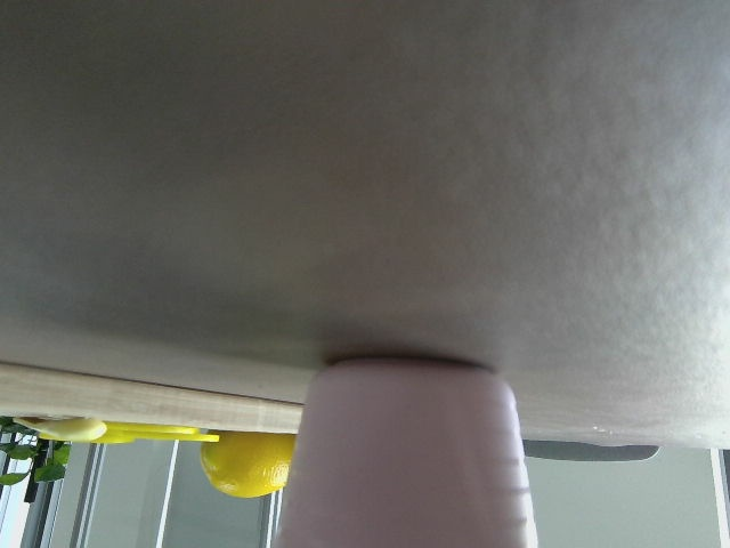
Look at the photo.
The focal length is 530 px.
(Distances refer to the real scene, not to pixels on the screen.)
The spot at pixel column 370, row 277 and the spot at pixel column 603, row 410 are 20.6 centimeters apart.
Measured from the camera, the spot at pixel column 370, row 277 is 7.1 centimeters away.
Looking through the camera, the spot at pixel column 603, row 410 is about 23.7 centimeters away.
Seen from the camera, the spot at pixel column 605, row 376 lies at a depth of 14.2 centimeters.
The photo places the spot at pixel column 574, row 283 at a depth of 6.8 centimeters.
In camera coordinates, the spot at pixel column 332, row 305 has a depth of 8.6 centimeters.
